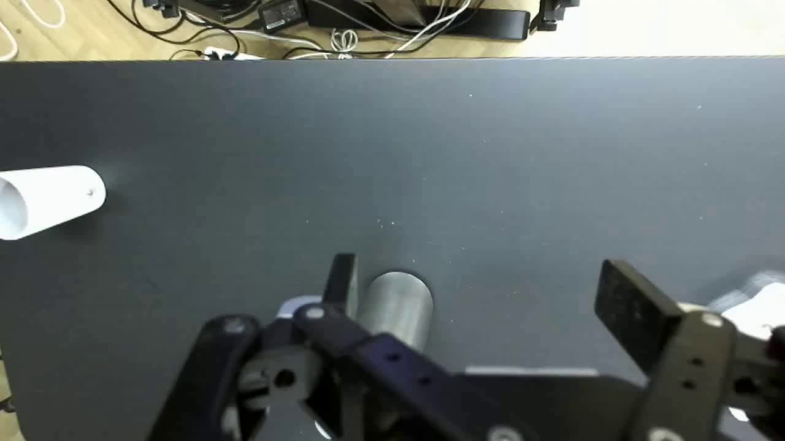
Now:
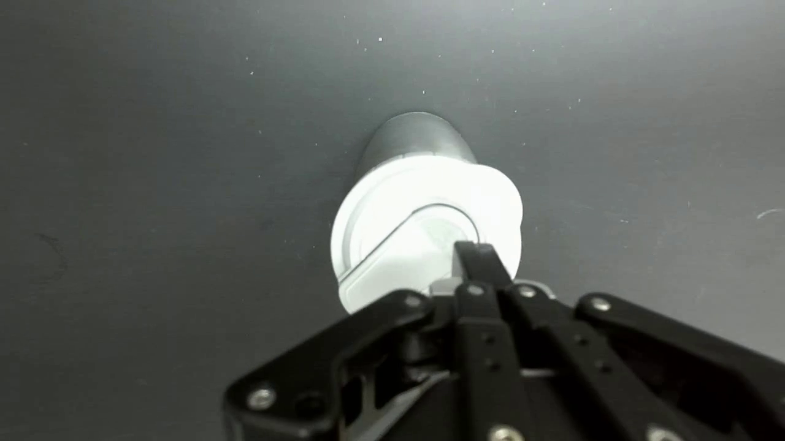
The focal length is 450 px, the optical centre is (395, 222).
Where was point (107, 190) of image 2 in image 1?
[197, 265]
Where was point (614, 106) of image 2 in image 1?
[537, 301]
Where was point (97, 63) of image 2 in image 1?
[214, 192]
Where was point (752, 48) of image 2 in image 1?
hidden
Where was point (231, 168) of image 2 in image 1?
[279, 273]
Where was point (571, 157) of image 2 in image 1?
[503, 324]
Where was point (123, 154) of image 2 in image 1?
[214, 247]
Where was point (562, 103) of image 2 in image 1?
[503, 290]
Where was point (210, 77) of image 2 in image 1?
[281, 217]
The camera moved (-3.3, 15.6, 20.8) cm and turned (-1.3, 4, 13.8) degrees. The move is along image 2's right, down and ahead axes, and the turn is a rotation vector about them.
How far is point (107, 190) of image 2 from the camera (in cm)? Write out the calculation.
Same point in image 1: (197, 265)
Lens distortion: small
Corrected for the turn = (197, 265) rotated by (1.3, -4, -13.8) degrees = (175, 307)
Shift in y = 307 - 190 = 117 px
Pixels from centre = 307 - 222 = 85 px
Depth = (focal length * move down - pixels from centre * move ahead) / shift = (450 * 15.6 - 85 * 20.8) / 117 = (7020 - 1768) / 117 = 5252 / 117 = 44.9 cm
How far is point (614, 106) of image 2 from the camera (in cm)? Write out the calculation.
Same point in image 1: (537, 301)
Lens distortion: small
Corrected for the turn = (537, 301) rotated by (1.3, -4, -13.8) degrees = (516, 258)
Shift in y = 258 - 106 = 152 px
Pixels from centre = 258 - 222 = 36 px
Depth = (focal length * move down - pixels from centre * move ahead) / shift = (450 * 15.6 - 36 * 20.8) / 152 = (7020 - 748.8) / 152 = 6271.2 / 152 = 41.3 cm
